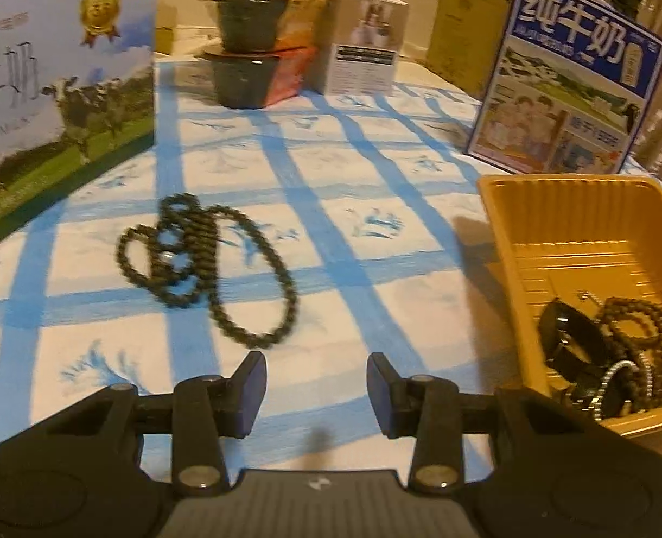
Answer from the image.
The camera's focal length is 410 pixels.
<question>the surface at x=470, y=57 or the surface at x=6, y=318 nearer to camera</question>
<answer>The surface at x=6, y=318.</answer>
<question>How far off is the surface at x=625, y=223 from whoever took this picture?</question>
<answer>Approx. 33.7 cm.</answer>
<question>Is the surface at x=535, y=263 more distant from the camera than 80 cm? Reply YES or NO.</question>
<answer>NO.</answer>
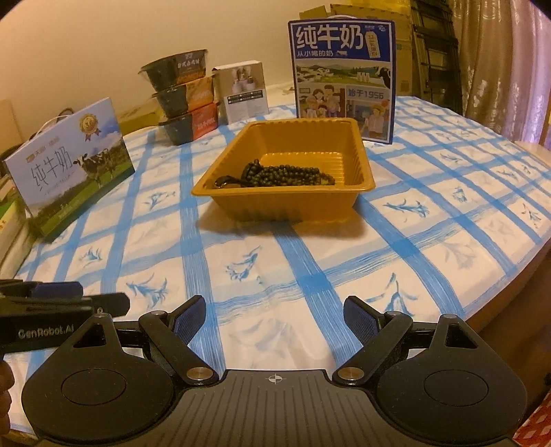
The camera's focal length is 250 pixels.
<question>the surface at x=451, y=183 or the surface at x=448, y=294 nearer to camera</question>
<answer>The surface at x=448, y=294.</answer>
<question>How far off is the surface at x=382, y=67 from whoever took this picture?</question>
<answer>Approx. 39.3 cm.</answer>
<question>Is the surface at x=313, y=139 more distant from the camera than 60 cm? Reply YES or NO.</question>
<answer>NO.</answer>
